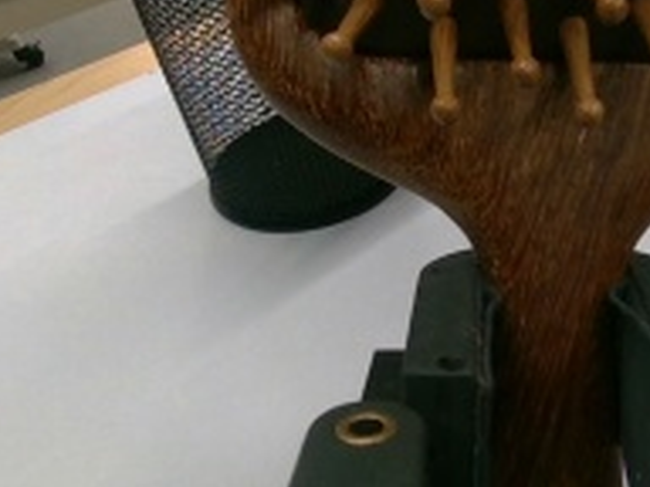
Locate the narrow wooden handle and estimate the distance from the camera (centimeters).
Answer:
(553,373), 7.9 centimeters

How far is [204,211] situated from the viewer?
0.314m

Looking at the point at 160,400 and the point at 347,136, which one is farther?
the point at 160,400

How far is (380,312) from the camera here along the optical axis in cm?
24.4

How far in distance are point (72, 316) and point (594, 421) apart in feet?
0.764

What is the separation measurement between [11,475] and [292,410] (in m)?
0.081

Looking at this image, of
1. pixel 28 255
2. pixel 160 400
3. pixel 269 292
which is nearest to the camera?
pixel 160 400

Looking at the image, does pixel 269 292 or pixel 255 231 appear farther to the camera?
pixel 255 231

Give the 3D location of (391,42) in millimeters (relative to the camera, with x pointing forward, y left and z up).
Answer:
(81, -7, 22)

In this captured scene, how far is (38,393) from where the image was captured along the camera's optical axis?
25.2cm

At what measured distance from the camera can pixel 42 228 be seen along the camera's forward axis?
329 millimetres

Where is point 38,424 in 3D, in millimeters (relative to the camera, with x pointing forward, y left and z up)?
(242, 84, -55)

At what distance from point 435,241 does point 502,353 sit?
0.615 ft

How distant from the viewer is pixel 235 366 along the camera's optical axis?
24.1 centimetres

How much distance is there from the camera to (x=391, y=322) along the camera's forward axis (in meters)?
0.239

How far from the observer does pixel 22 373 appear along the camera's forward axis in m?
0.262

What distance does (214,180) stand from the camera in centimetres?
30.0
